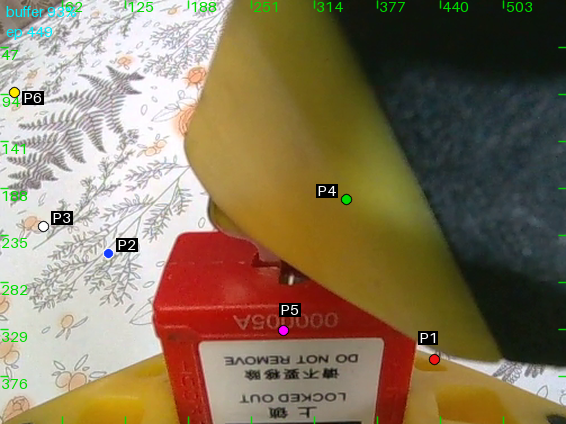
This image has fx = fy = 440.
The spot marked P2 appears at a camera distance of 30.6 cm.
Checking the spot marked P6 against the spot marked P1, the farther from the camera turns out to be the spot marked P6.
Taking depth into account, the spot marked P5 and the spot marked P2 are 27.5 cm apart.
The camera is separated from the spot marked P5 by 6.1 cm.
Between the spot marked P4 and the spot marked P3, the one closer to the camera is the spot marked P4.
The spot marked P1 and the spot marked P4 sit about 6.1 cm from each other.
